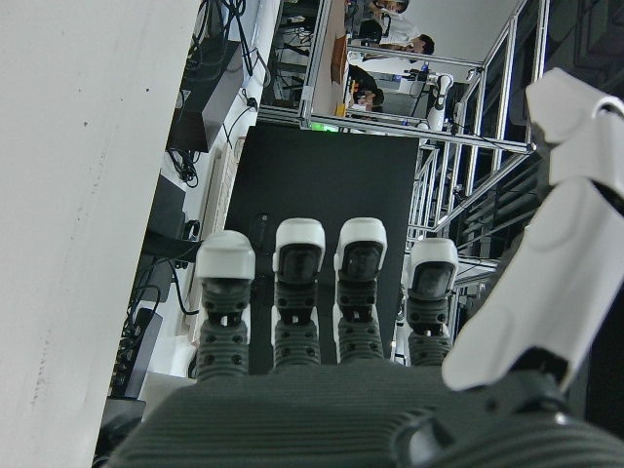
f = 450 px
The actual distance between the spot at pixel 245,160 and the spot at pixel 239,338 is close to 65.3 centimetres.
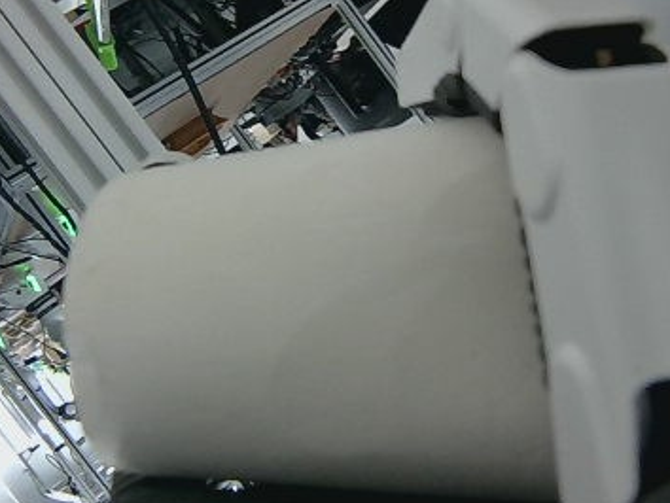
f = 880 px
The actual distance between the spot at pixel 568,371 and the spot at pixel 650,265 is close to 1.4 centimetres.
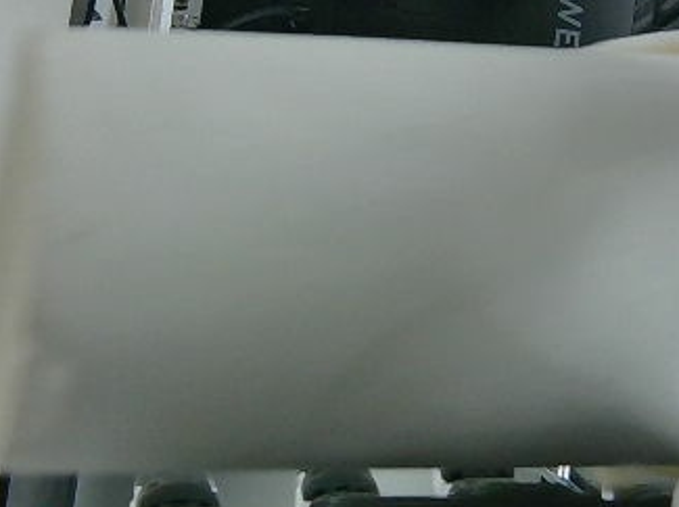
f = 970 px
The actual distance between the spot at pixel 489,382 and the spot at pixel 366,184 is close to 2.9 centimetres.
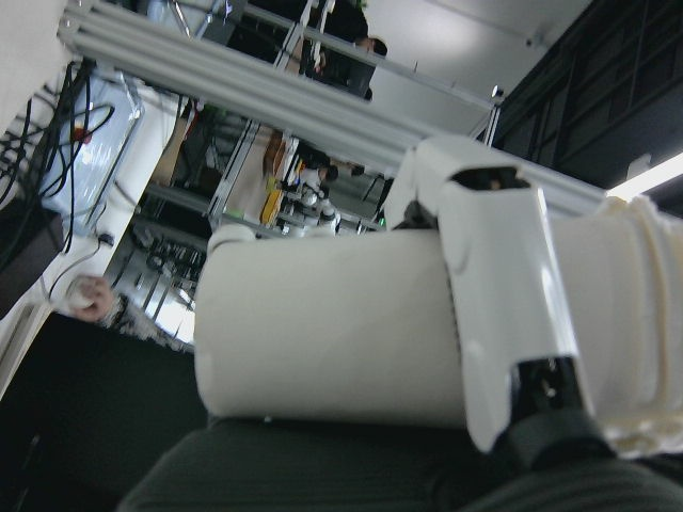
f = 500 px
The actual distance between the spot at pixel 422,236 and the spot at pixel 492,302 is close to 3.6 centimetres.
